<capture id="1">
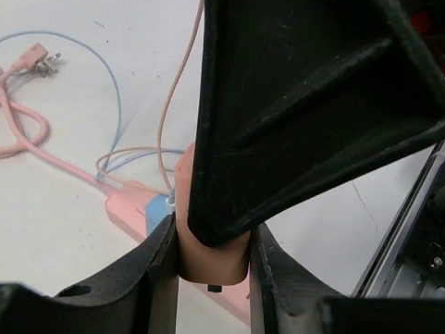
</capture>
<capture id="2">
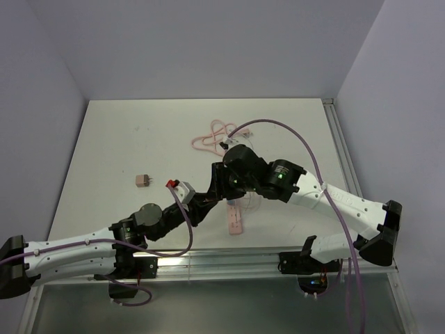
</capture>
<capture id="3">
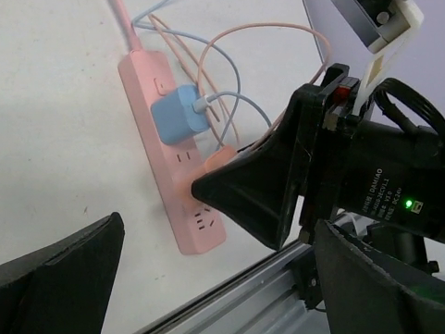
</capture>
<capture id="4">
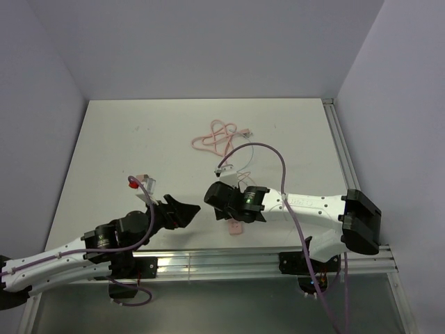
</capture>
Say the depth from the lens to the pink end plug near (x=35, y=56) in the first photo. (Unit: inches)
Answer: It's about 18.8 in away.
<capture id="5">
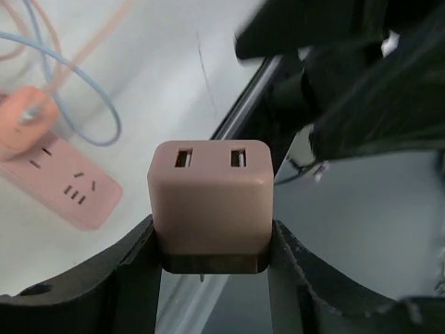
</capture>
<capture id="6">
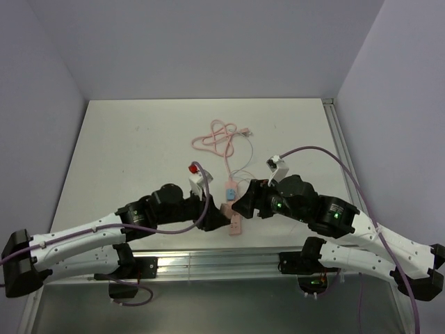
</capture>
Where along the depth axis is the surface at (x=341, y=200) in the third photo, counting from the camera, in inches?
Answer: That's 8.1 in.
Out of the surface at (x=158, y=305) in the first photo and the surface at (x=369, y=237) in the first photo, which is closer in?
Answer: The surface at (x=158, y=305) in the first photo, by the look of it.
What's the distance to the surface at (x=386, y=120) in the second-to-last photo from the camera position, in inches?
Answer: 3.9 in or so.
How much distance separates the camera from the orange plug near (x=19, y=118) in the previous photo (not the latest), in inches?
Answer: 8.7 in or so.
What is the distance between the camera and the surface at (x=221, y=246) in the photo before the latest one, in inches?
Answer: I'd say 4.9 in.
